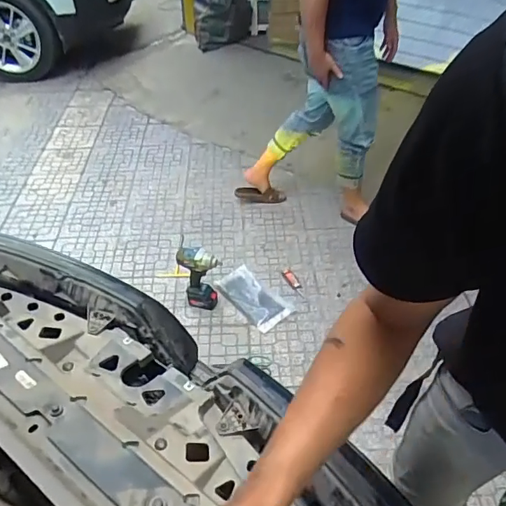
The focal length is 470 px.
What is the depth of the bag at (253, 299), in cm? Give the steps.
Edge pixels: (229, 272), (279, 322)
True span ≈ 29.0 cm
Apparent span = sqrt((279 - 229)^2 + (322 - 272)^2) = 71 px
Depth = focal length * true span / apparent span = 470 * 29.0 / 71 = 192.0 cm
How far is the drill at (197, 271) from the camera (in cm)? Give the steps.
Edge pixels: (198, 247), (198, 308)
True span ≈ 24.1 cm
Apparent span = 308 - 247 = 61 px
Depth = focal length * true span / apparent span = 470 * 24.1 / 61 = 185.7 cm
